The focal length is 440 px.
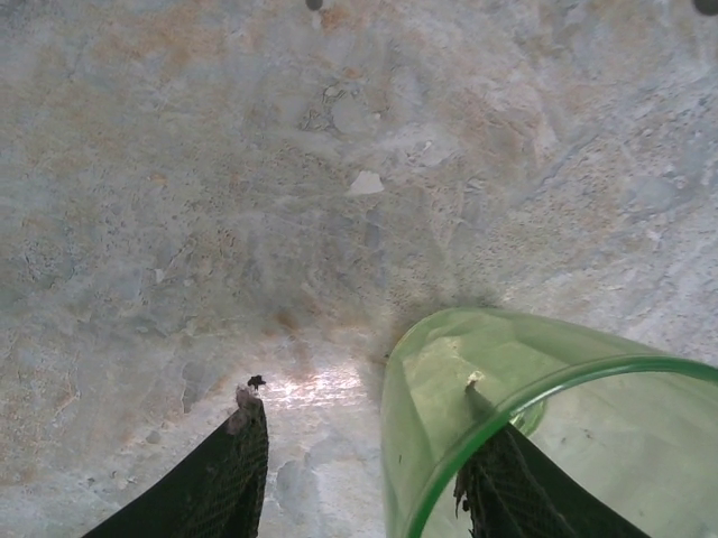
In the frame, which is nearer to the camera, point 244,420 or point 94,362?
point 244,420

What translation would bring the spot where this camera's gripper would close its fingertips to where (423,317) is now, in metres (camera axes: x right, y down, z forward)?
(0.023, -0.016, 0.067)

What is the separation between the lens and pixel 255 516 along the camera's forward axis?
3.36 inches

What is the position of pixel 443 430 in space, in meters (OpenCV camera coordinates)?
(0.015, 0.029, 0.078)

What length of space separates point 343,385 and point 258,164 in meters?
0.085

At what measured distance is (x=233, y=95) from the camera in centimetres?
14.5

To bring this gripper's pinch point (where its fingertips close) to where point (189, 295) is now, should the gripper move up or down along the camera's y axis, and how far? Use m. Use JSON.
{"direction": "up", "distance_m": 0.024}

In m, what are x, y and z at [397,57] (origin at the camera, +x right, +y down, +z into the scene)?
(0.014, -0.072, 0.148)

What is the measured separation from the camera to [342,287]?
0.158 metres

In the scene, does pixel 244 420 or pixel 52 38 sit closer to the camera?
pixel 244 420

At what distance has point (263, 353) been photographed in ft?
0.521

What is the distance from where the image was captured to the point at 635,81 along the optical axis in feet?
0.516

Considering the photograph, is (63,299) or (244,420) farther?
(63,299)

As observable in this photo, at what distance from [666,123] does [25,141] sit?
0.733 feet

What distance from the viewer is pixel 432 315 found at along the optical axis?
0.529ft

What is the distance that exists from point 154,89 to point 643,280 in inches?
7.48

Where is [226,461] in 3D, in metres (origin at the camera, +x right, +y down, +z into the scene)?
(-0.021, 0.030, 0.069)

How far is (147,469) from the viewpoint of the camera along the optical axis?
0.161 m

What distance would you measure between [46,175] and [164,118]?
4.3cm

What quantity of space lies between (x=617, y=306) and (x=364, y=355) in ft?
0.329

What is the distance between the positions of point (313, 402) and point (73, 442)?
3.43 inches

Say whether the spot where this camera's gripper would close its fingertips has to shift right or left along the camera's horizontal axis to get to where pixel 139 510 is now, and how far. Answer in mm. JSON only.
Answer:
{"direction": "left", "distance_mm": 29}

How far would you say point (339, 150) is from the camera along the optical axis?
0.495 feet

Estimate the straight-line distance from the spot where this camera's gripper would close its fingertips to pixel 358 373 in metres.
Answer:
0.068

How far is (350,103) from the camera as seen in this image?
0.489 ft
